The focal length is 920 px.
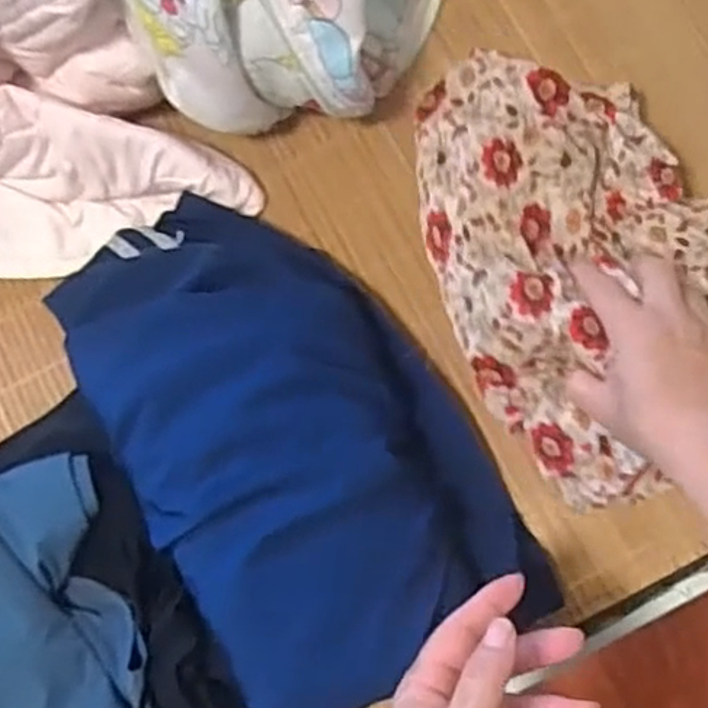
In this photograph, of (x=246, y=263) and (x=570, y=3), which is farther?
(x=570, y=3)

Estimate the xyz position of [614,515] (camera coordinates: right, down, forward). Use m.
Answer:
(0.166, 0.103, 0.574)

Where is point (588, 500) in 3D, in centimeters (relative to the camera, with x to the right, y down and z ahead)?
(14.6, 9.2, 56.3)

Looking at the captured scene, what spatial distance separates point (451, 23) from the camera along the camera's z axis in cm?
66.0

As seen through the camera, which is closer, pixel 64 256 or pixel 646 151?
pixel 646 151

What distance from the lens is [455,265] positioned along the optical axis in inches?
22.18

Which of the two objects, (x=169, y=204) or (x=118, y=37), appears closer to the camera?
(x=118, y=37)

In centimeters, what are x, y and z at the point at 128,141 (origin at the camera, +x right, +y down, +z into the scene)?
(-14.8, -14.0, 62.0)

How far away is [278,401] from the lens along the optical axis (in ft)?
1.790

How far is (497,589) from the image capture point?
457 millimetres

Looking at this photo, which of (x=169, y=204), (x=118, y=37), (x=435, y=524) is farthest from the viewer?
(x=169, y=204)

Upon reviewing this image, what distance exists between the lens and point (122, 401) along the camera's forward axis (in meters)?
0.578

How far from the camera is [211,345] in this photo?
1.844ft

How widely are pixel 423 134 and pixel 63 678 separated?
1.346ft

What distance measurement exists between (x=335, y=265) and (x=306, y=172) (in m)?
0.082

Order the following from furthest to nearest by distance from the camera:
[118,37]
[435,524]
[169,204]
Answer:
[169,204] → [118,37] → [435,524]

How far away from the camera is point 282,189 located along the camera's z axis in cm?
66.4

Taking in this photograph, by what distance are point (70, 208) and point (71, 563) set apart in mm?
246

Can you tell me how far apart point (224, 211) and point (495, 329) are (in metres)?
0.218

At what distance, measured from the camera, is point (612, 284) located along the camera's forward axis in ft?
1.810

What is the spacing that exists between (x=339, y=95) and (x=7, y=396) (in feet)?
1.036

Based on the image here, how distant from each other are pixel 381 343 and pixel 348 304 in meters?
0.033

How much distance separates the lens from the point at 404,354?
1.955 feet
